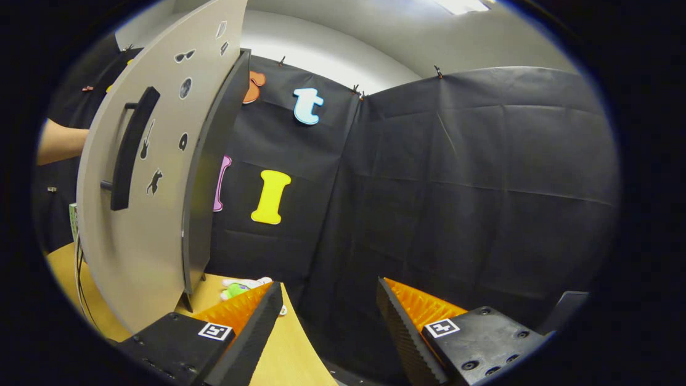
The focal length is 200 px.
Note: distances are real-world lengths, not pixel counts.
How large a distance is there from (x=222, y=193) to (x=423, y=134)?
39.37 inches

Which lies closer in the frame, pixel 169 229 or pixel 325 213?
pixel 169 229

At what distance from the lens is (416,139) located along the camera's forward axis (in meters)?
0.818

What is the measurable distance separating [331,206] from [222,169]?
65.3 cm

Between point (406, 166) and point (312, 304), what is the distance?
1.113 meters

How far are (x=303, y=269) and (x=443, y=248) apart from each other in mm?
861

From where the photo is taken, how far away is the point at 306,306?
3.750 feet

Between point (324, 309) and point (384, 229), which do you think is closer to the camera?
point (384, 229)

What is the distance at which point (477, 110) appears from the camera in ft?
1.961

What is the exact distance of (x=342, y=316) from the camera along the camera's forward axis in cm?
91.2

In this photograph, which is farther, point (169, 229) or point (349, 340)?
point (349, 340)

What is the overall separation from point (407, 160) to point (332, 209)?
541 millimetres

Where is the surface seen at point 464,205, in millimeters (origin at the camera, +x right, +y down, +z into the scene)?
(443, 51, 621)

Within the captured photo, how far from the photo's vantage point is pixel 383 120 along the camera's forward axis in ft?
3.259

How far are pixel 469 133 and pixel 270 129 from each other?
0.935 m

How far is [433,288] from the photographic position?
24.64 inches

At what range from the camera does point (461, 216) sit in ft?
2.041

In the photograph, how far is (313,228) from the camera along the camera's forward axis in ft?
3.772

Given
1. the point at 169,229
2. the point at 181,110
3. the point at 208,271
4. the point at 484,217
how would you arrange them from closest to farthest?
the point at 181,110 → the point at 169,229 → the point at 484,217 → the point at 208,271

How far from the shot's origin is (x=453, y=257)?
0.607 m

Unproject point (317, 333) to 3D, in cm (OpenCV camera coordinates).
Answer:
(-14.8, 107.9, 101.1)

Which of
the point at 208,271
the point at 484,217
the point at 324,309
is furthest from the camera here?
the point at 324,309

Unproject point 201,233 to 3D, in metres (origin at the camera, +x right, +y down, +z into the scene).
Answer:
(-0.453, 0.150, 0.504)
